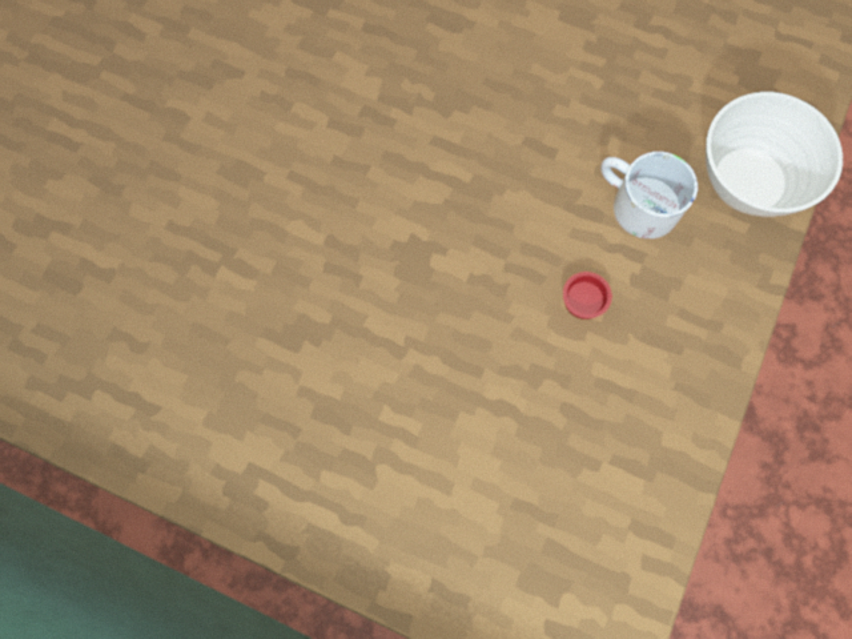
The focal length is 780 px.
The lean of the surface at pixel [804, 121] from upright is 17 degrees.
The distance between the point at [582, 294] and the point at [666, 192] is 0.155 m.
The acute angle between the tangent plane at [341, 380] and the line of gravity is 90 degrees.
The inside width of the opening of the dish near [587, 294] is 0.043 m.
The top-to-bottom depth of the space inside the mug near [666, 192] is 0.054 m.
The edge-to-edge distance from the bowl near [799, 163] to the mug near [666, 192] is 0.017 m.
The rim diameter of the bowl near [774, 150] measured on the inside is 0.131 m.
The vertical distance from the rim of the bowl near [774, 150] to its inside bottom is 0.065 m.
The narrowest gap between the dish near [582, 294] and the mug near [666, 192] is 0.068 m.
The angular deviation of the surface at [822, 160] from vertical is 20 degrees.
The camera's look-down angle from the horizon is 73 degrees.
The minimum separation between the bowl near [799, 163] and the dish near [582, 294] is 0.150 m.
